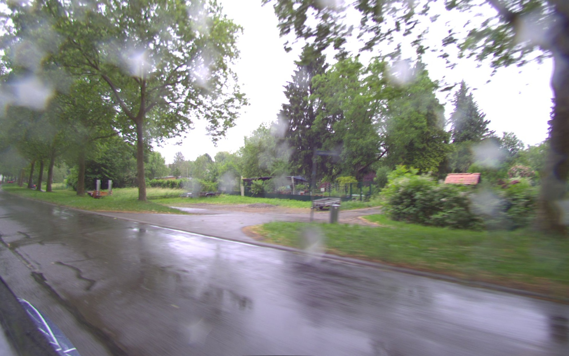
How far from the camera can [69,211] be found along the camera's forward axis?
15.7 meters

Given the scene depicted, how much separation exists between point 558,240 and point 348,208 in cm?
1740

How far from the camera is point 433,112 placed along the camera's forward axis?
35.1 m

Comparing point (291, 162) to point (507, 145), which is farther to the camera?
point (507, 145)

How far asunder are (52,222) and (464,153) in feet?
175

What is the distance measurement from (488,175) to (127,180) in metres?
54.6

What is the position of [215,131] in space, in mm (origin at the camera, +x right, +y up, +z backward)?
(-4823, 3293, -21861)

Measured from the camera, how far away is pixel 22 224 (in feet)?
35.5

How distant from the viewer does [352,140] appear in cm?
3695

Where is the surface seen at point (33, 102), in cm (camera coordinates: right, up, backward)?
(-2118, 619, -2541)

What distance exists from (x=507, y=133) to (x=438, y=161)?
3403 cm

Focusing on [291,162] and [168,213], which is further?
[291,162]

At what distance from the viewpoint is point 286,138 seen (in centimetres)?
4365

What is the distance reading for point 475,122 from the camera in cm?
5017

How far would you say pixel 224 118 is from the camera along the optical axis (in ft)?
67.6

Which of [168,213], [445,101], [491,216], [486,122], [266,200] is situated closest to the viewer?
[445,101]

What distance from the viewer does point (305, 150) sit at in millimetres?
42445

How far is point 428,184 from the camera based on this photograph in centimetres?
1520

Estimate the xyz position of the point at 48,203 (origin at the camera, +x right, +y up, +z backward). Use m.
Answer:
(-17.62, -1.99, -22.47)

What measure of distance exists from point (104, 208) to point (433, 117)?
3464 centimetres

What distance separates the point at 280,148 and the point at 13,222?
1349 inches

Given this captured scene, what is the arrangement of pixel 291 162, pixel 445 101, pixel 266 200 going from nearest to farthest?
pixel 445 101
pixel 266 200
pixel 291 162

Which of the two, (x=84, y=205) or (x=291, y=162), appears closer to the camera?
(x=84, y=205)
